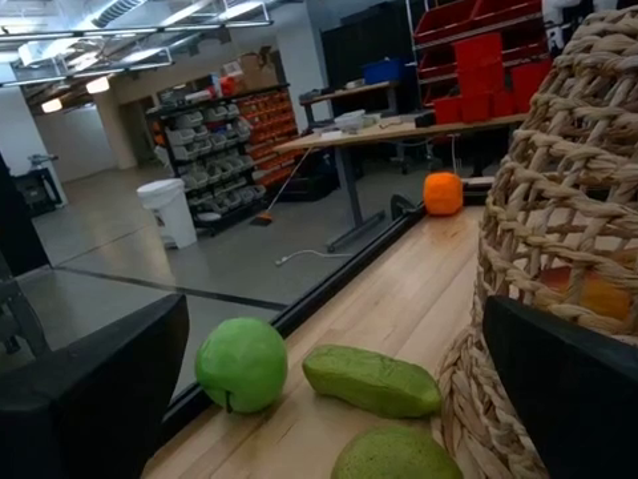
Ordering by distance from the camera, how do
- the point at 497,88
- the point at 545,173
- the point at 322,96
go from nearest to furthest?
the point at 545,173
the point at 497,88
the point at 322,96

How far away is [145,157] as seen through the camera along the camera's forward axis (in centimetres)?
565.4

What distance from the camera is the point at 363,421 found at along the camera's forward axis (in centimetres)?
34.0

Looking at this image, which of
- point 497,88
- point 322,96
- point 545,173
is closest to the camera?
point 545,173

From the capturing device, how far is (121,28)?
542.9 centimetres

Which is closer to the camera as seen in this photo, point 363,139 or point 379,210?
point 363,139

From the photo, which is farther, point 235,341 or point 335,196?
point 335,196

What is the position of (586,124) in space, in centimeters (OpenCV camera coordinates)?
(13.3, -5.7, 21.7)

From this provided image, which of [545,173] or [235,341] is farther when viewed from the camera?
[235,341]

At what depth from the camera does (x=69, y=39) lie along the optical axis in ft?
17.544

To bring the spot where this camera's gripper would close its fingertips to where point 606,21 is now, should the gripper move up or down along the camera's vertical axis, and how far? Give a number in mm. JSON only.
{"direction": "up", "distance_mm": 133}

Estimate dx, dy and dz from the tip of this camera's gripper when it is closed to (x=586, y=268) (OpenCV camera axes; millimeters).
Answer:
(110, -8, 81)

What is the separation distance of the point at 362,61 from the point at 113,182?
138.55 inches

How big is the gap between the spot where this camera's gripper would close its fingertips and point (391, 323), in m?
0.373

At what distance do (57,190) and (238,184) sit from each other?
8.294 feet

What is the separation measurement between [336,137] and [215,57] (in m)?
3.897

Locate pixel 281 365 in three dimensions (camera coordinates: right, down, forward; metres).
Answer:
(-0.033, 0.109, 0.373)

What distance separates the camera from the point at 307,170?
4835mm

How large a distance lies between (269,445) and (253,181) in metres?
4.464

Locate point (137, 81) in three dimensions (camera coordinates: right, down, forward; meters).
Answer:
(-2.428, -2.105, 5.671)

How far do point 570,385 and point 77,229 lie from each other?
5589 millimetres

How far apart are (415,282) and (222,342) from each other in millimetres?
275

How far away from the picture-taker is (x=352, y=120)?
2.970m

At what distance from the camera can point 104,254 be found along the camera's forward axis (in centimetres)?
432.2

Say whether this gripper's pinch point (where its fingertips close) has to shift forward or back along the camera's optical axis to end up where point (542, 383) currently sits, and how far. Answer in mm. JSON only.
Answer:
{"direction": "back", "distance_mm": 23}

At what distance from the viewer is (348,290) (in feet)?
1.859

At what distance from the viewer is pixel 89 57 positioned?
17.799 ft
